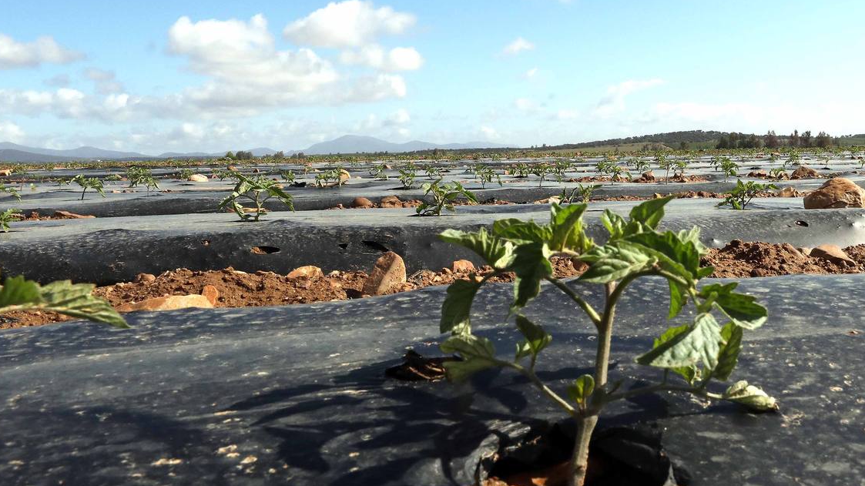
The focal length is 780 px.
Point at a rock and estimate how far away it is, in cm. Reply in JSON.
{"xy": [168, 303], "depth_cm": 117.6}
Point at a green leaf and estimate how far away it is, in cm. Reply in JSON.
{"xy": [78, 303], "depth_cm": 41.9}
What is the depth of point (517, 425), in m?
0.575
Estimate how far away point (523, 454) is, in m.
0.569
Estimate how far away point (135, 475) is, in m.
0.504
